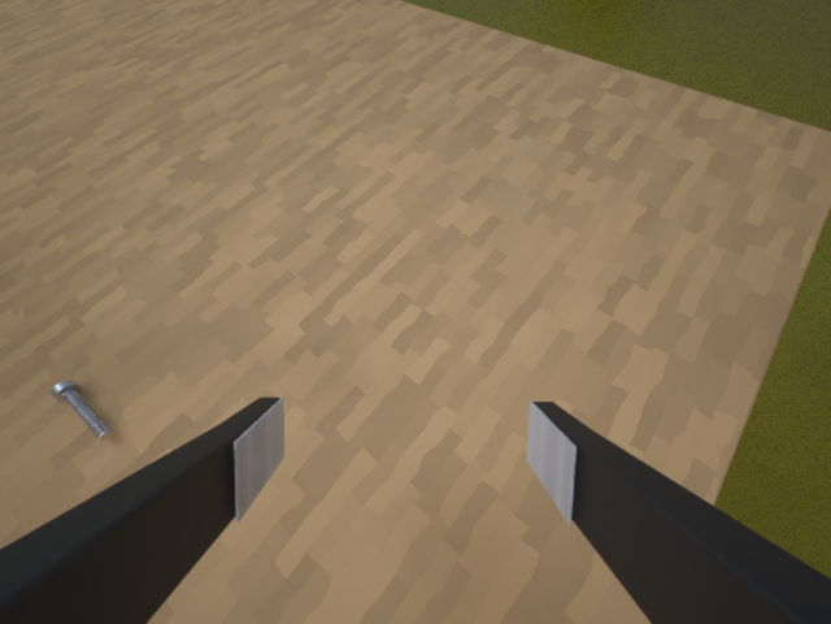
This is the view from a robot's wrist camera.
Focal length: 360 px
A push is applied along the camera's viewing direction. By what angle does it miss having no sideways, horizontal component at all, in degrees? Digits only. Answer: 29
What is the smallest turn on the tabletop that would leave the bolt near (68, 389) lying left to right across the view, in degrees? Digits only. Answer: 36
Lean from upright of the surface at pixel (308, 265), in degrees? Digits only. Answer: 90
